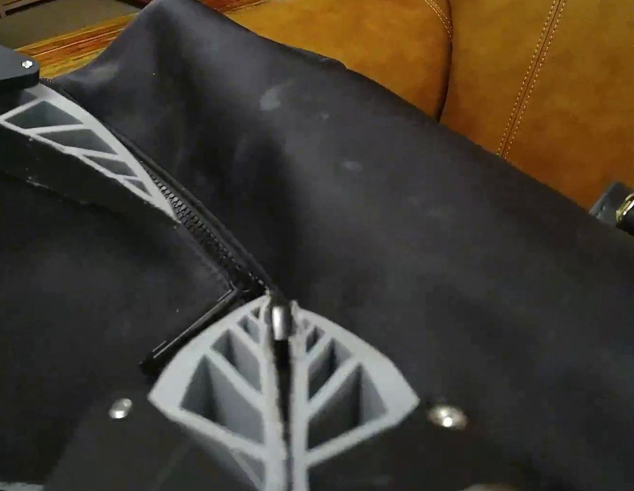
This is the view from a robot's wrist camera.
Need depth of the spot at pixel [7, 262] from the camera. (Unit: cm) It's roughly 14.4 centimetres from the lens.
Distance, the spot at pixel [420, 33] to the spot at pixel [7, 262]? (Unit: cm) 53.9 centimetres
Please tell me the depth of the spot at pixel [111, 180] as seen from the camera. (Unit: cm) I'd estimate 14.0 centimetres.
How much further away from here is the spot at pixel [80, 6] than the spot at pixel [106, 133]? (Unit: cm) Around 281.7 centimetres deeper.
